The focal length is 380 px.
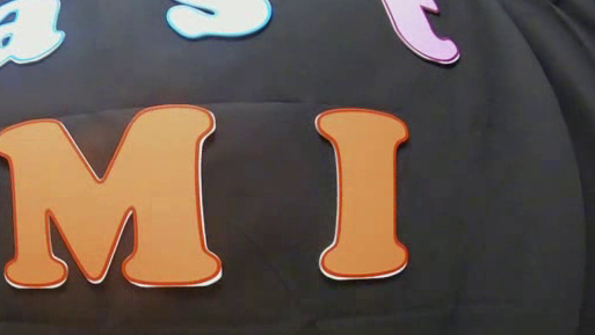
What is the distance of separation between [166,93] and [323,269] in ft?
1.24

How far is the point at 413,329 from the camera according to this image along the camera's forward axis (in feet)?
1.93

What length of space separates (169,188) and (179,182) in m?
0.02

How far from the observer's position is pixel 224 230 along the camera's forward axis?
524 millimetres

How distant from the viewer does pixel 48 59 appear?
50.1cm

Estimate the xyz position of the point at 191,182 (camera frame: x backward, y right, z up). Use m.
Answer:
(-0.518, -0.149, -0.023)

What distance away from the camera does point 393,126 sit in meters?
0.61

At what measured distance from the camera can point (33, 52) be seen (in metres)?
0.50

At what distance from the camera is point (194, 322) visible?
49.9 centimetres

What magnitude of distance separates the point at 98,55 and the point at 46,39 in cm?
11.0

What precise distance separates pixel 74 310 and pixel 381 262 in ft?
1.64

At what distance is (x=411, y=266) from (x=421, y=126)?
0.856 feet

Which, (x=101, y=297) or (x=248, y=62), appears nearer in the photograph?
(x=101, y=297)

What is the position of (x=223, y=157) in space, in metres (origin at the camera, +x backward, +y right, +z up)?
(-0.536, -0.106, 0.017)

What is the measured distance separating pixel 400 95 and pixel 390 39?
0.12m

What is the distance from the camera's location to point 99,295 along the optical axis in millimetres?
467

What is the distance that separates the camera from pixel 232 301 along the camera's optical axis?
0.52 metres

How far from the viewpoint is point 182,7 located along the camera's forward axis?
56.7 centimetres

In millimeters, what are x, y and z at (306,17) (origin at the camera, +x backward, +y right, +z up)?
(-608, 43, 297)

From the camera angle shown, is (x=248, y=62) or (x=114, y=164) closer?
(x=114, y=164)
